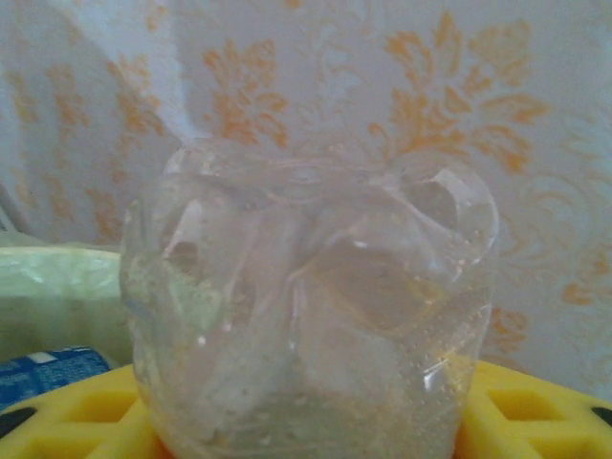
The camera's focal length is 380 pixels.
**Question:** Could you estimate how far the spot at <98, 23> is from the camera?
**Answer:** 21.9 centimeters

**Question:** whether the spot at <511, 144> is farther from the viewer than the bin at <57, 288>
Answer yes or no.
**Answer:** No

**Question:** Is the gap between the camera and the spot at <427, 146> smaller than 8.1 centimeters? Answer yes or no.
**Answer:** No

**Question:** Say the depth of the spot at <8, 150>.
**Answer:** 39.7 centimeters

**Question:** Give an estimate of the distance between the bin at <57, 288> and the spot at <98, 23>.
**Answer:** 16.2 centimeters

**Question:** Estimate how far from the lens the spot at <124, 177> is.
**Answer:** 26.3 centimeters

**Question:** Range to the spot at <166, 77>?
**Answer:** 19.8 centimeters

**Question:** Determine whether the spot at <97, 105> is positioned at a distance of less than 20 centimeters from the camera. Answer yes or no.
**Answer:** No

